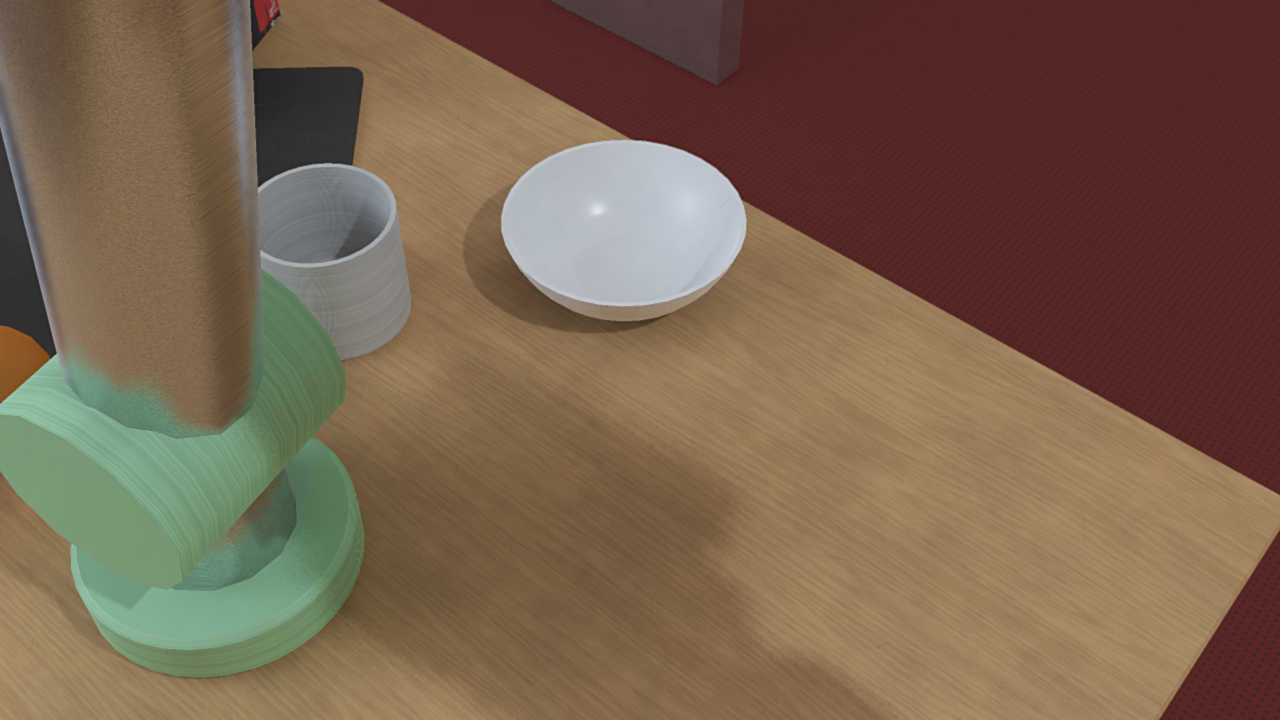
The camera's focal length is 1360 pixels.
Estimate the real-world distance between the mug @ x=332, y=230 and the point at x=360, y=370. I need it in cm. Roughly is fine.
10 cm
Depth of the mug @ x=332, y=230 from the viewer? I need it in cm. Roughly is fine.
85 cm
What depth does the camera see the point at x=238, y=500 at? I need it in cm. Roughly is fine.
61 cm
If you stretched a string from the bowl @ x=623, y=228 straight to the point at x=238, y=500, how long would it be? I need it in cm. Roughly is fine.
36 cm
what is distance of the point at x=1033, y=192 to the camera
I need it in cm. Roughly is fine.
207 cm
The bowl @ x=623, y=228 farther than the point at x=302, y=504 by? I need it in cm. Roughly is fine.
19 cm
